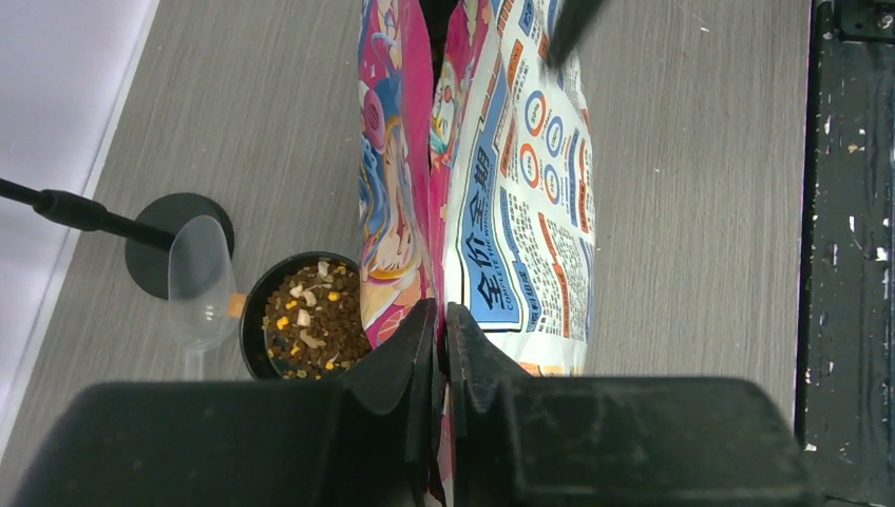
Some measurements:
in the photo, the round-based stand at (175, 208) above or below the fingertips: above
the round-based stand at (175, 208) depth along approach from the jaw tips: 24.8 cm
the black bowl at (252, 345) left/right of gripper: left
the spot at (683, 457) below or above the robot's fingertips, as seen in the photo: below
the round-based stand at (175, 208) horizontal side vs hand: left
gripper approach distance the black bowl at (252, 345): 11.3 cm
